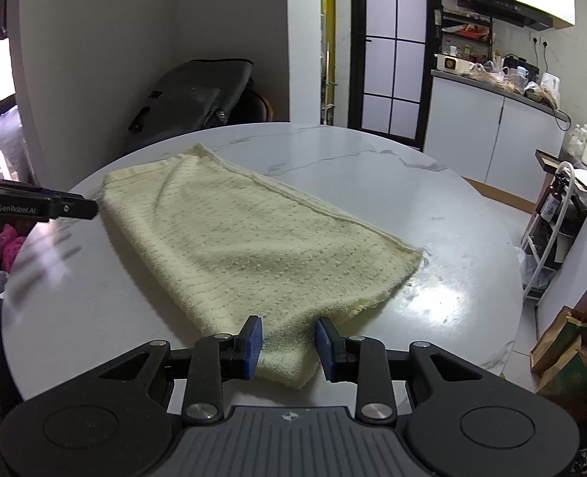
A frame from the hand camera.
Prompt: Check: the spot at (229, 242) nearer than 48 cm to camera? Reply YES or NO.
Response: YES

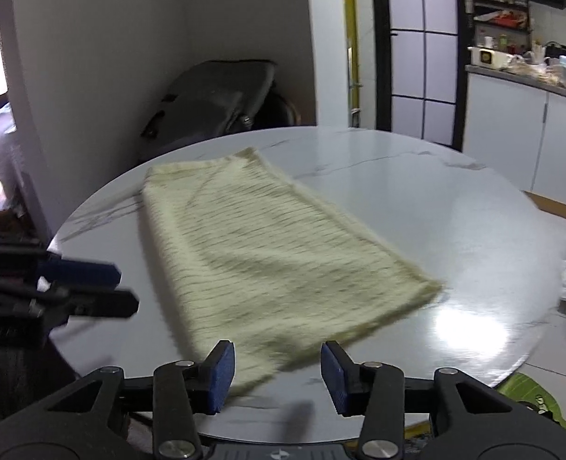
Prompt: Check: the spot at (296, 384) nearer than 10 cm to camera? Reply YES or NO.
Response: NO

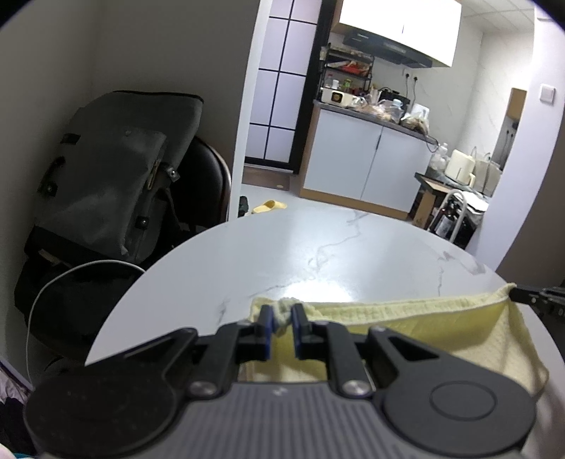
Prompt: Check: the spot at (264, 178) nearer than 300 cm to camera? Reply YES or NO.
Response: YES

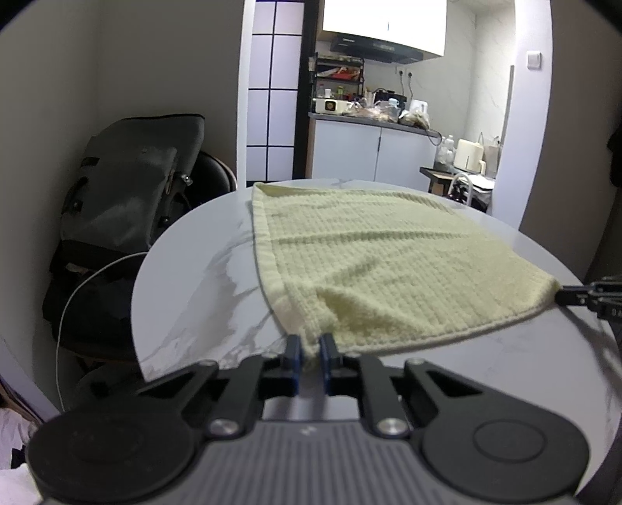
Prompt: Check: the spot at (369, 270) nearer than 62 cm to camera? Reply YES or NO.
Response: YES

